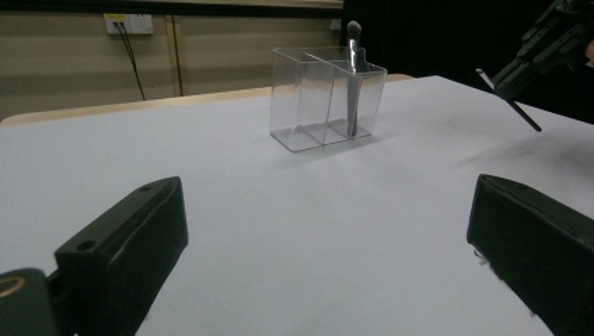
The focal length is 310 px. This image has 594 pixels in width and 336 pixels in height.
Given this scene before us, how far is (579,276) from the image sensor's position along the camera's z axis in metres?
0.062

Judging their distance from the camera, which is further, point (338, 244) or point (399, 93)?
point (399, 93)

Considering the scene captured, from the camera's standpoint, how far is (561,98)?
856 mm

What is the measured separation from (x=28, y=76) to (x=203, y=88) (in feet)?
2.237

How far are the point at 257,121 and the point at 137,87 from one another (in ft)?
3.938

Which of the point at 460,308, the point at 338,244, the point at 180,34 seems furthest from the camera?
the point at 180,34

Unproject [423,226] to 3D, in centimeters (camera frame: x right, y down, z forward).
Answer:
(10.7, 4.9, 25.6)

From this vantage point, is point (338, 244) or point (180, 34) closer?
point (338, 244)

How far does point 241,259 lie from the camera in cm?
21.0

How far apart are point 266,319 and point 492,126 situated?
458 mm

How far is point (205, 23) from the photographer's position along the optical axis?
1.409m

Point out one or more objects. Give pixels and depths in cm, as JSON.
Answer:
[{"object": "organizer", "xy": [325, 98], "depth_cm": 32.4}]

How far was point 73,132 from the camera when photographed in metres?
0.341

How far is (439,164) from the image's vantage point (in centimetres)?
35.0

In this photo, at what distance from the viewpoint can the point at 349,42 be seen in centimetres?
38.0

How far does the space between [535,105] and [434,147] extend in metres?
0.773

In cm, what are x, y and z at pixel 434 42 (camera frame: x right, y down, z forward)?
(54.5, -49.9, 119.8)

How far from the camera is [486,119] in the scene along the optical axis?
492 millimetres
